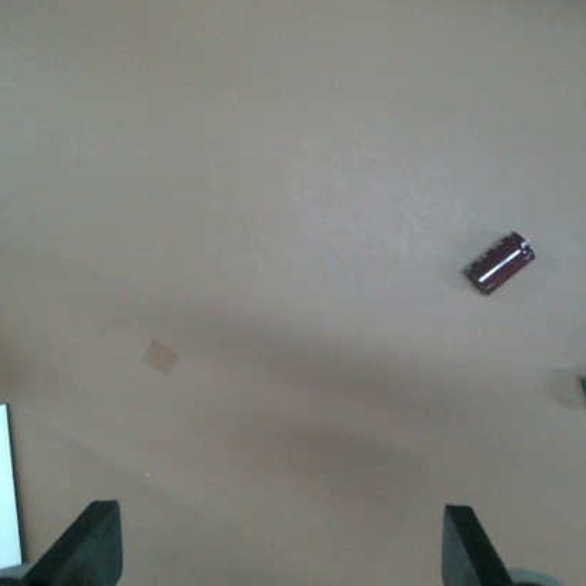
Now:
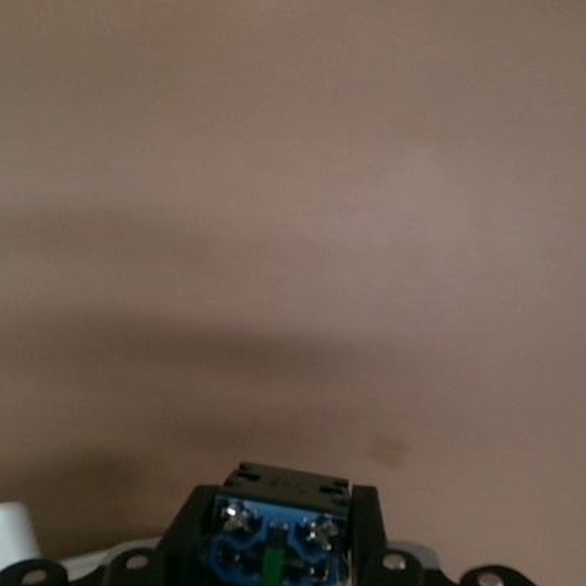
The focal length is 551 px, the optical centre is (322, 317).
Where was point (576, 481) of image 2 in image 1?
[327, 414]
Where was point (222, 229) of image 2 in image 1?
[52, 146]
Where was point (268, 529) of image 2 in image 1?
moved
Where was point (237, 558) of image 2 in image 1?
moved
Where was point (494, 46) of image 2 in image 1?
[298, 9]
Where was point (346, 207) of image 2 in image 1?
[155, 140]
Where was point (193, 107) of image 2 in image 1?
[41, 39]
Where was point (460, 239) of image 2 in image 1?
[248, 179]
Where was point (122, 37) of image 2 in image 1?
out of view
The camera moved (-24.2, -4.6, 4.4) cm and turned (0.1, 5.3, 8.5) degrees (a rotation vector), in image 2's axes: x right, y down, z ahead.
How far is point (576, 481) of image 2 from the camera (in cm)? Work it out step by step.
In image 1: (327, 414)
Lens distortion: small
Corrected for the turn = (327, 414) rotated by (-0.1, -5.3, -8.5) degrees = (291, 417)
Parallax in x = 291 - 576 = -285 px
Pixels from centre = 291 - 322 = -31 px
Depth = (focal length · move right - pixels from centre · move ahead) / parallax = (551 · (-24.2) - (-31) · 4.4) / (-285) = (-13334.2 - (-136.4)) / (-285) = -13197.8 / (-285) = 46.3 cm
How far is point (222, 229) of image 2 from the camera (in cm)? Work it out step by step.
In image 1: (52, 146)
Lens distortion: small
Corrected for the turn = (52, 146) rotated by (-0.1, -5.3, -8.5) degrees = (-38, 186)
Parallax in x = -38 - 222 = -260 px
Pixels from centre = -38 - 322 = -360 px
Depth = (focal length · move right - pixels from centre · move ahead) / parallax = (551 · (-24.2) - (-360) · 4.4) / (-260) = (-13334.2 - (-1584)) / (-260) = -11750.2 / (-260) = 45.2 cm
